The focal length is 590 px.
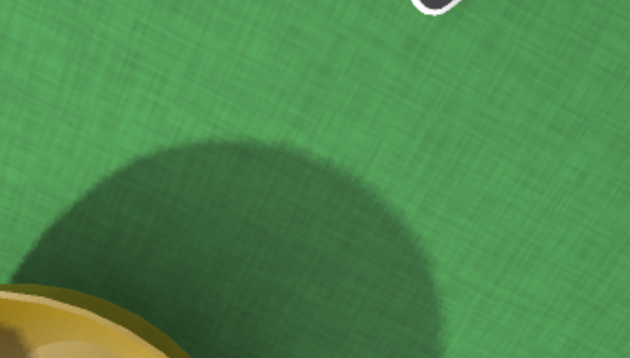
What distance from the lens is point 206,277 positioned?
296 mm

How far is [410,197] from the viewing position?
28.0 cm

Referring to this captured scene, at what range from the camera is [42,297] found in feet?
0.761

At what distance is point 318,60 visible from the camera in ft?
0.870

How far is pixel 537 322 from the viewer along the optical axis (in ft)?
0.965

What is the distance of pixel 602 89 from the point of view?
0.860 feet

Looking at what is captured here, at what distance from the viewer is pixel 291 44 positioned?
0.264 meters
